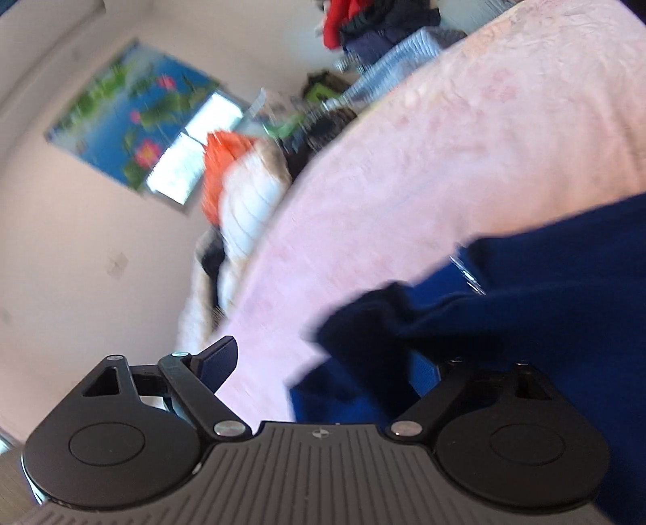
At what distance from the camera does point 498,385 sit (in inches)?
2.83

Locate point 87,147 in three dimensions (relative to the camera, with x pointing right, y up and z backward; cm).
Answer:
(-182.3, 95.7, -170.2)

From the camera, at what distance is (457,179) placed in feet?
0.757

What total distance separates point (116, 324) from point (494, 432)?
7.717ft

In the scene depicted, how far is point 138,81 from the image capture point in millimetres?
1871

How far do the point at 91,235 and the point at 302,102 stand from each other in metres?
1.892

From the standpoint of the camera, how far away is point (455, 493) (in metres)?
0.037

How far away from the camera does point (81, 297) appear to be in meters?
1.697

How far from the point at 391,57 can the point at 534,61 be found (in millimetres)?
572

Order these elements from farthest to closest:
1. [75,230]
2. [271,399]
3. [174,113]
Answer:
[174,113] > [75,230] > [271,399]

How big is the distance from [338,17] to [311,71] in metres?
1.259

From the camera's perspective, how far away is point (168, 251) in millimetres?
2017

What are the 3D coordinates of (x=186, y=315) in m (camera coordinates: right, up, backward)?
(-0.606, -0.209, -1.276)

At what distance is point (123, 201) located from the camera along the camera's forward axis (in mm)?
1862

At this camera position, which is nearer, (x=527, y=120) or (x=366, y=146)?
(x=527, y=120)

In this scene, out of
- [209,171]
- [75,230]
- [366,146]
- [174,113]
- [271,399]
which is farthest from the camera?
[174,113]

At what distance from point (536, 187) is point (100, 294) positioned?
7.800 ft

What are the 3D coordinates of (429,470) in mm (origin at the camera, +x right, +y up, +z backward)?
(20, -36, -43)

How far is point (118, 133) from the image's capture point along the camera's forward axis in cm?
182.1

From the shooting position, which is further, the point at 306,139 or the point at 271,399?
the point at 306,139

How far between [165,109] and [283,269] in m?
2.321

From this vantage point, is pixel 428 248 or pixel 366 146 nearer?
pixel 428 248

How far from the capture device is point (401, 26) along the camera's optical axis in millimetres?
1047
